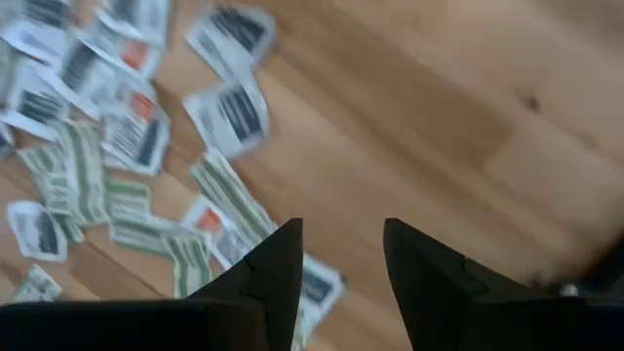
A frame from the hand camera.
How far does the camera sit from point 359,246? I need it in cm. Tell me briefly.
Roughly 21.5 centimetres from the viewpoint.
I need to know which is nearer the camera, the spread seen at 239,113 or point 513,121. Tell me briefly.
Point 513,121 is in front.
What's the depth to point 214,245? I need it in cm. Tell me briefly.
Close to 23.5 centimetres.
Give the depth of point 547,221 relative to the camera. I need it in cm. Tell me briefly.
About 19.1 centimetres from the camera.
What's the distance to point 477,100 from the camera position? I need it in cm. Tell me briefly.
Maybe 19.0 centimetres.
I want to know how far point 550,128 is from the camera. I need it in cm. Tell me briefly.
18.4 centimetres, roughly.
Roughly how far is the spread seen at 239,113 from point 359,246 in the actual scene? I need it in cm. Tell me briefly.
I get 12.1 centimetres.
